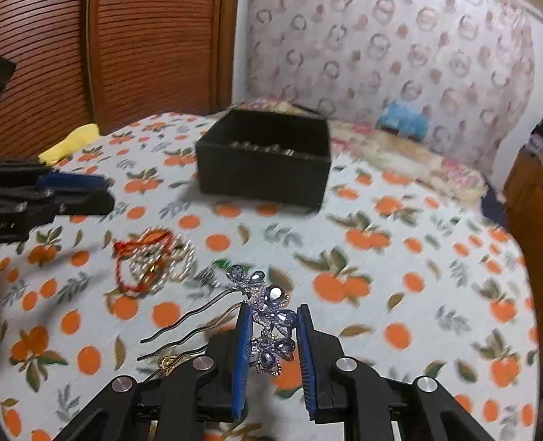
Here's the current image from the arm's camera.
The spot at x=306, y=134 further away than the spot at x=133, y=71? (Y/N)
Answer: N.
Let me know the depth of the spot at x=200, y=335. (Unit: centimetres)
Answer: 15.5 cm.
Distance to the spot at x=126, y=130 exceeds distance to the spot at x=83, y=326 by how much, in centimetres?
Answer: 28.1 cm.
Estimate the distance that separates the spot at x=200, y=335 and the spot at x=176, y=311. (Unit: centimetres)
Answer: 2.6 cm.
